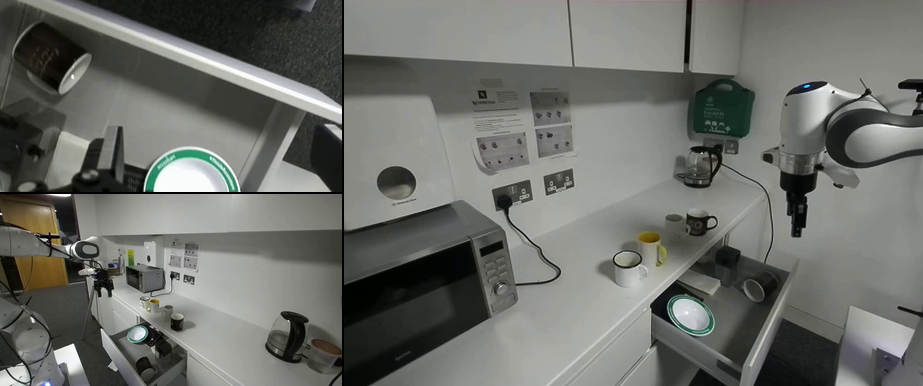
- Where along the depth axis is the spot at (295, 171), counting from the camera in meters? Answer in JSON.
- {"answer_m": 1.180}
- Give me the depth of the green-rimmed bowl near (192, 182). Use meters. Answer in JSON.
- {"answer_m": 0.642}
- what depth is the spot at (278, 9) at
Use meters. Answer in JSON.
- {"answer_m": 1.245}
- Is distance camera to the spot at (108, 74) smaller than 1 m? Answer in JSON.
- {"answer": true}
